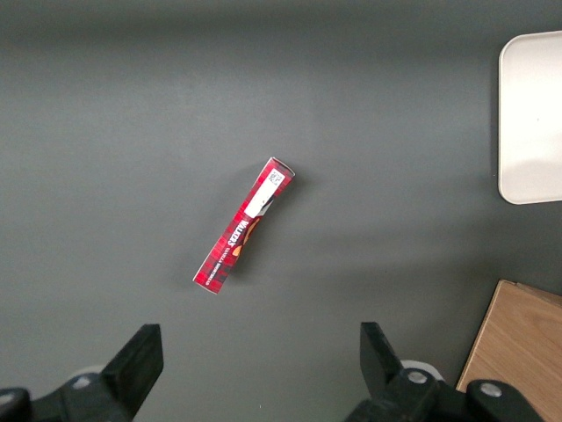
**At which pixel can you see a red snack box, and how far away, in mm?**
(244, 236), 500 millimetres

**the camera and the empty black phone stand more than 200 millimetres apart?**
Not in the image

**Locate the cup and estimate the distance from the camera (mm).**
No cup in this image

